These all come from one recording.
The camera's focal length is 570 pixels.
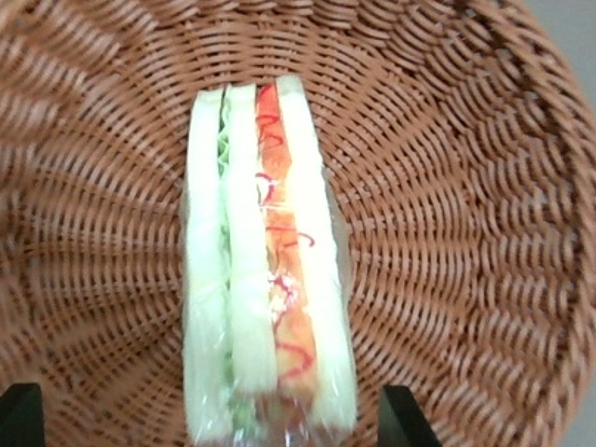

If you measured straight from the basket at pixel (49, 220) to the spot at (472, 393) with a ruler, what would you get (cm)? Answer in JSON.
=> {"answer_cm": 21.3}
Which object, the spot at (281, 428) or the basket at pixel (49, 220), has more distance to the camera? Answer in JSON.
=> {"answer": "basket at pixel (49, 220)"}
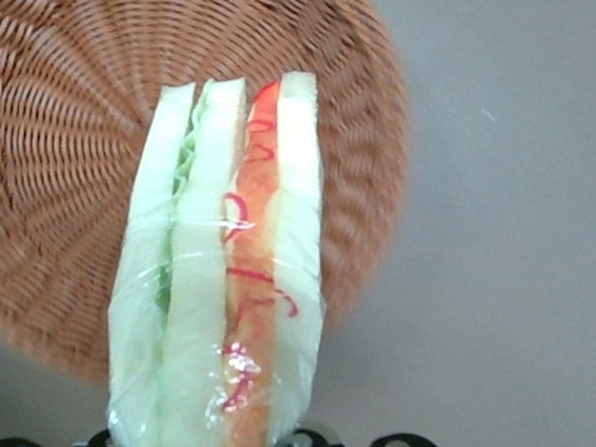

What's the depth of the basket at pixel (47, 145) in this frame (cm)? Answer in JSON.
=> {"answer_cm": 36.0}
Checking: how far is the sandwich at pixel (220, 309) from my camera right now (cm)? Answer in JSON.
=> {"answer_cm": 11.2}
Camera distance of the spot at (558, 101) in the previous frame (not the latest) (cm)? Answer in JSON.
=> {"answer_cm": 23.5}
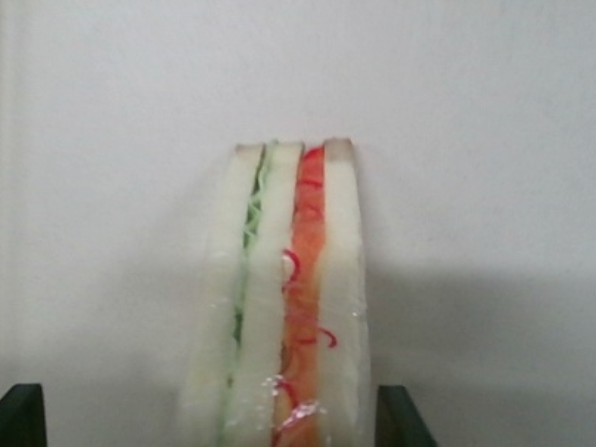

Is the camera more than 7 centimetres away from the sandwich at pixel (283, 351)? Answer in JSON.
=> {"answer": true}
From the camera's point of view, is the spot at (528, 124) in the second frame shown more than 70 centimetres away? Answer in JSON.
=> {"answer": false}
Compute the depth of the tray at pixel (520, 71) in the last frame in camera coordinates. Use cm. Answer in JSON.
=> {"answer_cm": 22.6}
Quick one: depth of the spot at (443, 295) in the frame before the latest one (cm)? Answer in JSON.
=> {"answer_cm": 39.5}
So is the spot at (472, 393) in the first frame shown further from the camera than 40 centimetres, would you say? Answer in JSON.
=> {"answer": false}
